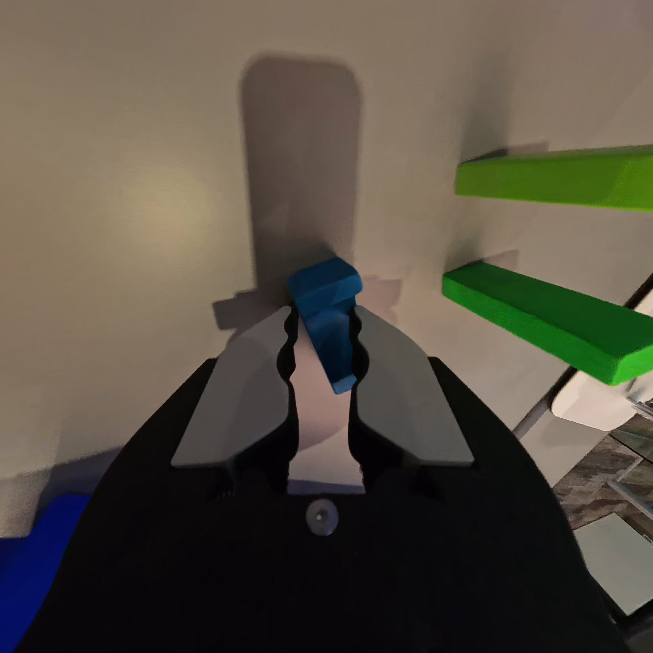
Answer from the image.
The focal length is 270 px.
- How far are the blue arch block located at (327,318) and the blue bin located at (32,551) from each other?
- approximately 18.0 cm
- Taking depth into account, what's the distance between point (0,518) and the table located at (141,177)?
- approximately 20.8 cm
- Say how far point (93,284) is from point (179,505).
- approximately 10.8 cm
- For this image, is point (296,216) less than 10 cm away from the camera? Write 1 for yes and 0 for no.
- 0
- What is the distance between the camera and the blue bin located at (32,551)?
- approximately 13.1 cm
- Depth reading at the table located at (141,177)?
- approximately 10.5 cm
